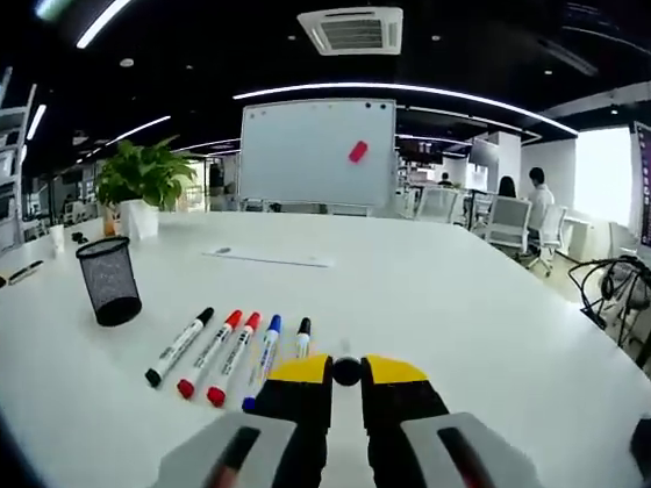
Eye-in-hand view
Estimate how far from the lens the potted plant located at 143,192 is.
It's 57.1cm away.

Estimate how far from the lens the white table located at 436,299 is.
It's 32.6cm away.

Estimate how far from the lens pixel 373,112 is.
It's 113.1cm away.

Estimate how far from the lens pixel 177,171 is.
It's 66.3cm away.

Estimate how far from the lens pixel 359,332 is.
It's 25.6cm away.

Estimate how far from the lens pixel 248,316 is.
It's 28.1cm away.

